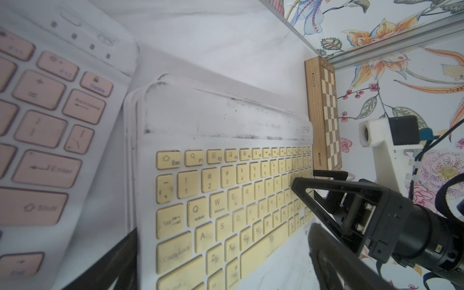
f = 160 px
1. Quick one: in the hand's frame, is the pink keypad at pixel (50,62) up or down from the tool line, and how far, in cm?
8.4 cm up.
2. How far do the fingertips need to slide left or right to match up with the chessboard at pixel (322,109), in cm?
19.0 cm right.
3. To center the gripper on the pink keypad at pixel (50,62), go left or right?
Left.
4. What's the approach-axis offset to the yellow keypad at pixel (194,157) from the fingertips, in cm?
~2.3 cm.
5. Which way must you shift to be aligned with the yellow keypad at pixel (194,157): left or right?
Left.
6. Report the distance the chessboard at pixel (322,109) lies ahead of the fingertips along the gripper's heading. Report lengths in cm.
~26.2 cm.
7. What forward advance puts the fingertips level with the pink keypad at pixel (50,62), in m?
~0.028 m.
